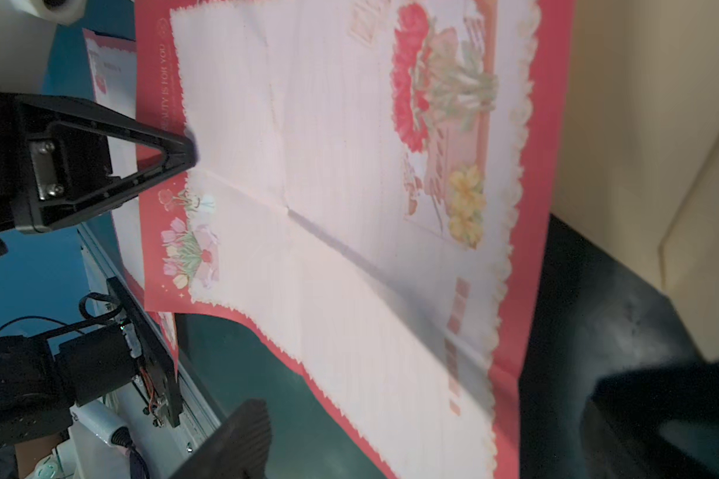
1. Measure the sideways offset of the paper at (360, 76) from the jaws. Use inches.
left by 0.7
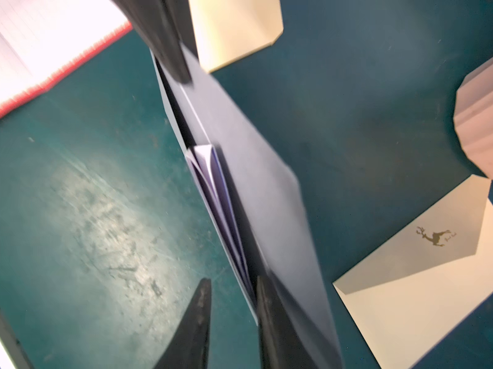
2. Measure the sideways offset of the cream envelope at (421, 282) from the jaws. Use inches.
right by 8.7
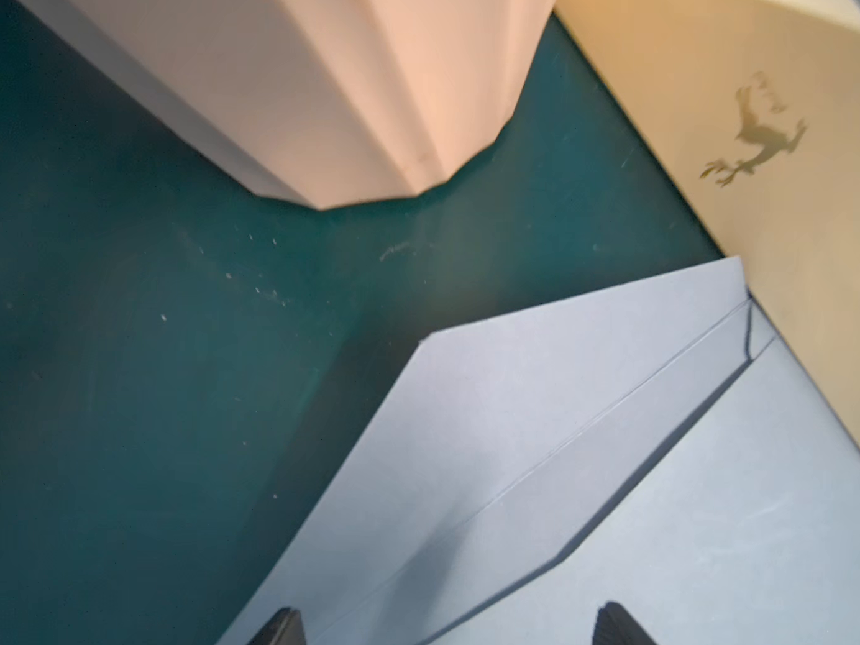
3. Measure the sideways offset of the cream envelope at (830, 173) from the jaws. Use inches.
right by 4.6
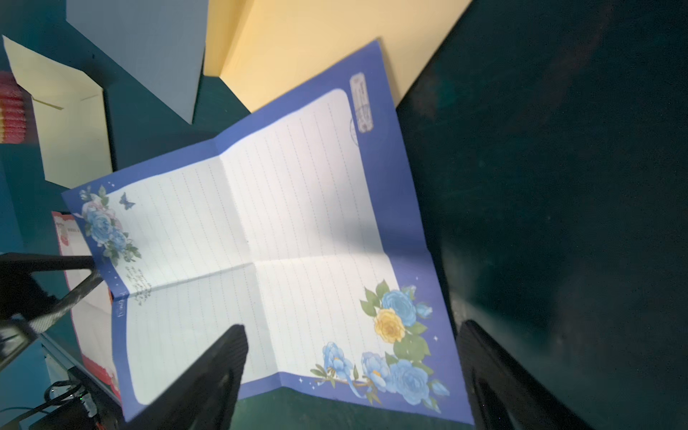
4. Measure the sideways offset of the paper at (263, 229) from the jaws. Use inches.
left by 2.2
